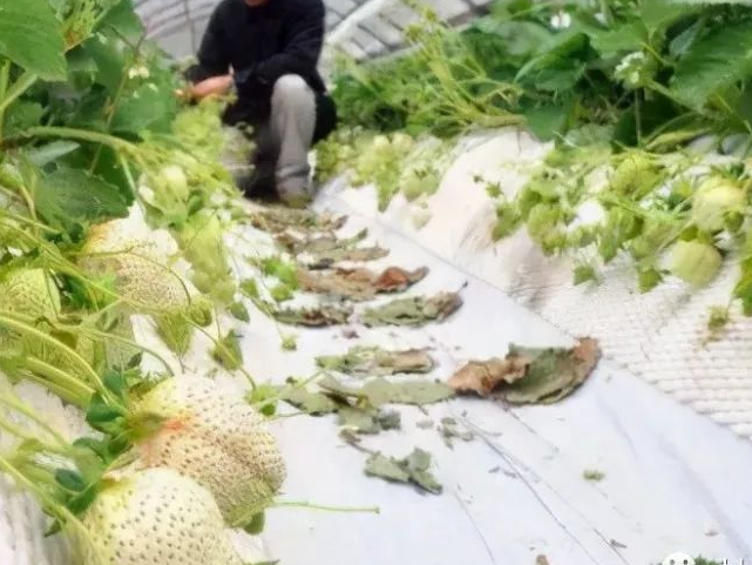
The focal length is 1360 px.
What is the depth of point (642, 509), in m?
0.674
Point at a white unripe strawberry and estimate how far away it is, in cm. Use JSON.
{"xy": [214, 444], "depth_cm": 45.2}
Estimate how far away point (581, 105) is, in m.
1.167
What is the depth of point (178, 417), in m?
0.447
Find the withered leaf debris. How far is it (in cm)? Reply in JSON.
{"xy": [530, 374], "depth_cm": 84.6}
